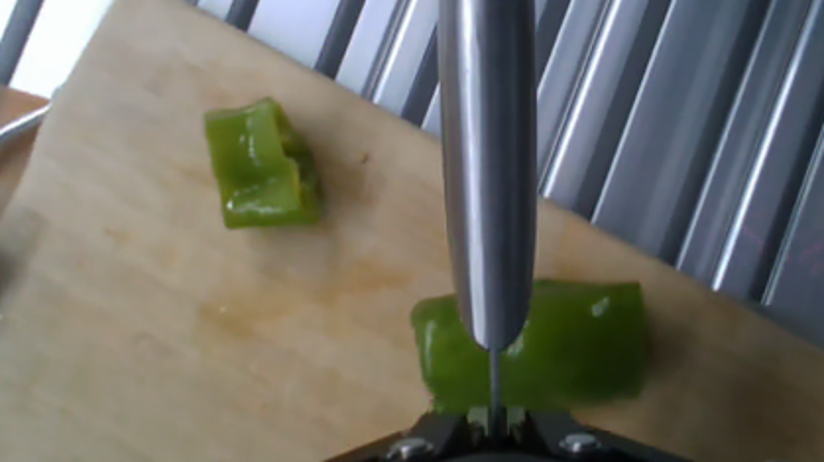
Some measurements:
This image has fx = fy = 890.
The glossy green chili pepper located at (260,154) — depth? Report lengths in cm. It's about 31.8 centimeters away.
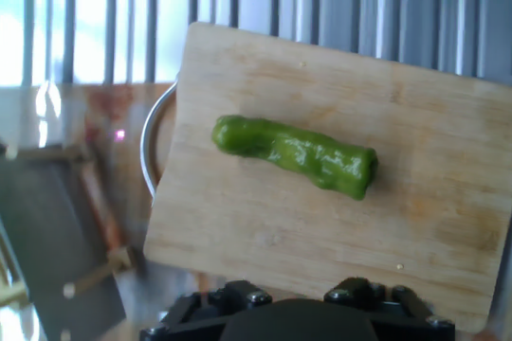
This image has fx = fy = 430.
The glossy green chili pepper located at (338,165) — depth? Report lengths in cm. It's about 36.1 centimeters away.
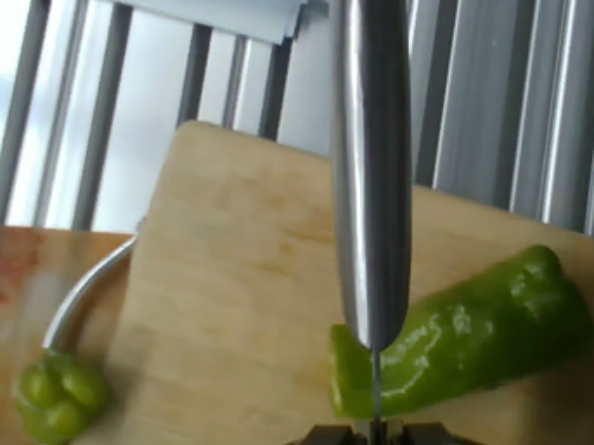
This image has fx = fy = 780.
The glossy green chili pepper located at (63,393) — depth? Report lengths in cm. It's about 32.8 centimeters away.
